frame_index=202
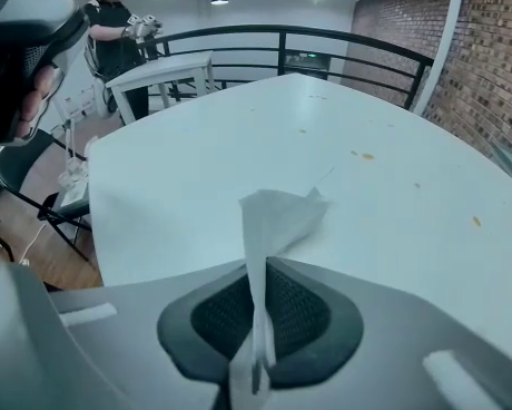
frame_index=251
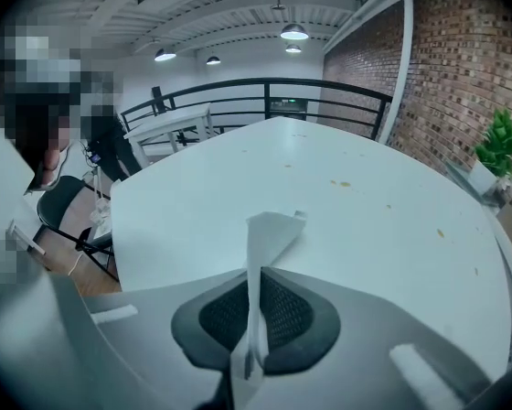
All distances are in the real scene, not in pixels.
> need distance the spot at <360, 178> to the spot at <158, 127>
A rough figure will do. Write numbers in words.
one hundred five centimetres
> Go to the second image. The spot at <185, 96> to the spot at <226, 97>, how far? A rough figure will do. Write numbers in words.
one hundred thirty centimetres
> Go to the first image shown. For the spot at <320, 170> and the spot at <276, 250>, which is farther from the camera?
the spot at <320, 170>
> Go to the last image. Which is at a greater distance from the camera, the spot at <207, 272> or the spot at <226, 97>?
the spot at <226, 97>
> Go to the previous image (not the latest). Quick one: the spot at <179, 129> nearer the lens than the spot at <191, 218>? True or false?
false
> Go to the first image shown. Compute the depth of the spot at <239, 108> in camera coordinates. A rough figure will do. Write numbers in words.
twenty-six centimetres
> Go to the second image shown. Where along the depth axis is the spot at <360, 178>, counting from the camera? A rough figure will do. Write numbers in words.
eighteen centimetres
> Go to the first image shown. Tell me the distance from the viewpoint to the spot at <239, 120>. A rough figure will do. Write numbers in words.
twenty-three centimetres
